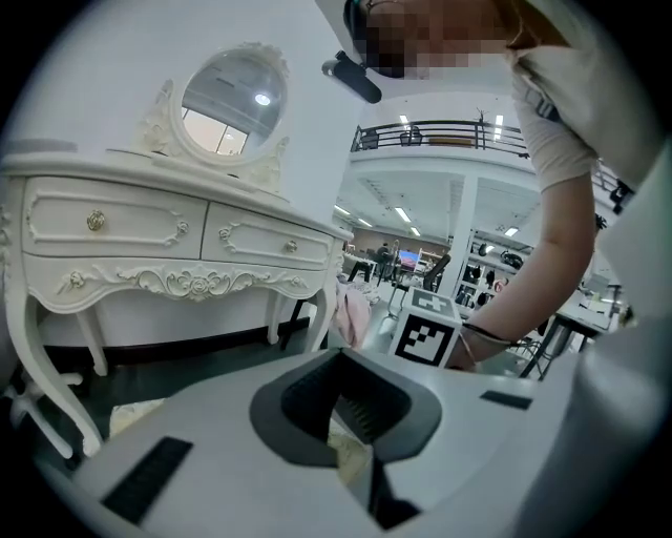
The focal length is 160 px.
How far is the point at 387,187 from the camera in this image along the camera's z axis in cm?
364.2

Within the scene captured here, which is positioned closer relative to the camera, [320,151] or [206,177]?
[206,177]

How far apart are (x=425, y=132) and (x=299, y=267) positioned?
12.371ft

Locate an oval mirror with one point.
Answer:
(233, 104)

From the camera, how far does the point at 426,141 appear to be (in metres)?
2.315

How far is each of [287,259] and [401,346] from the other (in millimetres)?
345

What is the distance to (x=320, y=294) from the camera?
612mm

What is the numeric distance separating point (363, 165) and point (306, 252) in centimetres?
338.5

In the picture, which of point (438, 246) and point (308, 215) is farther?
point (438, 246)

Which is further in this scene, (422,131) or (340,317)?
(422,131)

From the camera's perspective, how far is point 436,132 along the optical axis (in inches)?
86.63

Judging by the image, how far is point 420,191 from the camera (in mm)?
3239

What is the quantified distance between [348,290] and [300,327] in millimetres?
660

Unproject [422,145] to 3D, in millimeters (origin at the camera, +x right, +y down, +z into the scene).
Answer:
(1656, -2346, 2360)

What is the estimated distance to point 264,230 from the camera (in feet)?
1.136

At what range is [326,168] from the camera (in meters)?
0.916

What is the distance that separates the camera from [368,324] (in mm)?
692

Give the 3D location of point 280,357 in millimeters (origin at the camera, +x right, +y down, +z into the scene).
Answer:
(-322, 525, 826)
